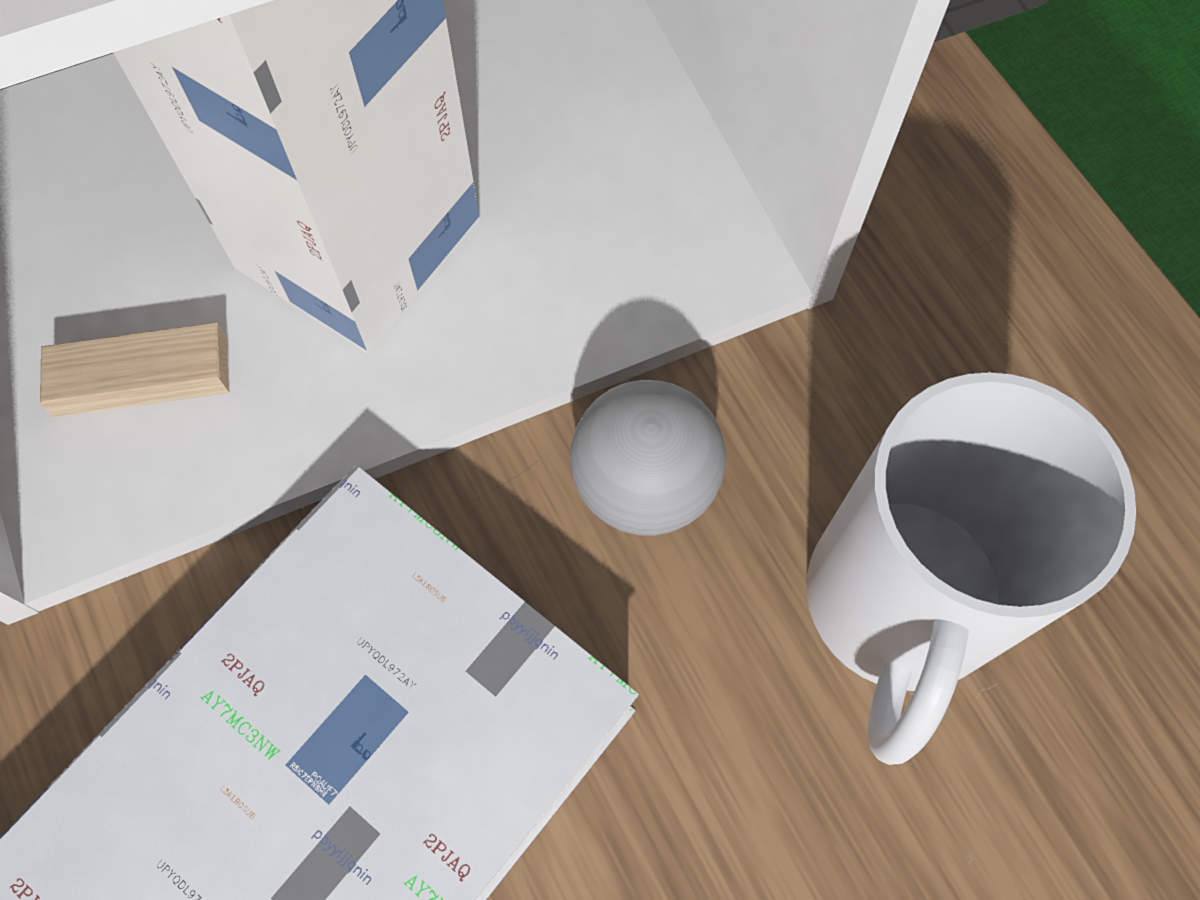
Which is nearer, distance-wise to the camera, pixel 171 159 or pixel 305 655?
pixel 305 655

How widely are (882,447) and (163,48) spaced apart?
232 mm

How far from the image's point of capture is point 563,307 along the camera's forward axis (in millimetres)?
465

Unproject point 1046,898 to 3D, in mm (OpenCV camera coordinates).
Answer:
(152, 153, 395)

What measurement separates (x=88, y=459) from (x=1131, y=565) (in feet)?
1.303

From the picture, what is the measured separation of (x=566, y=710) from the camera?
1.257ft

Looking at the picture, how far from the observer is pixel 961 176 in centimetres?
50.2

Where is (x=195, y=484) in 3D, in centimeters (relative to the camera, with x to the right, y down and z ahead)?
(-15.2, 1.3, 43.7)

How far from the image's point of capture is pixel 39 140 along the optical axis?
493 millimetres

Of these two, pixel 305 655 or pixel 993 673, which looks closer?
pixel 305 655

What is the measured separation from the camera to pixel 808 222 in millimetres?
443

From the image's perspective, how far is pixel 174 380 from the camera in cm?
43.7

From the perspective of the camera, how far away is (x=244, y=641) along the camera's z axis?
39.1 centimetres

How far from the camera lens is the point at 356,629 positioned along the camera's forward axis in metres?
0.393

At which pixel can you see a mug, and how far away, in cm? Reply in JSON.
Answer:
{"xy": [981, 526], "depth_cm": 42.7}

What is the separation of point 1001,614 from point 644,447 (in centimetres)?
13.2

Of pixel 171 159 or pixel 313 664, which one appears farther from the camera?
pixel 171 159

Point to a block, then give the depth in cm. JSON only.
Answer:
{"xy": [134, 369], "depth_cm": 43.9}

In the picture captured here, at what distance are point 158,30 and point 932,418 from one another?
0.802 feet
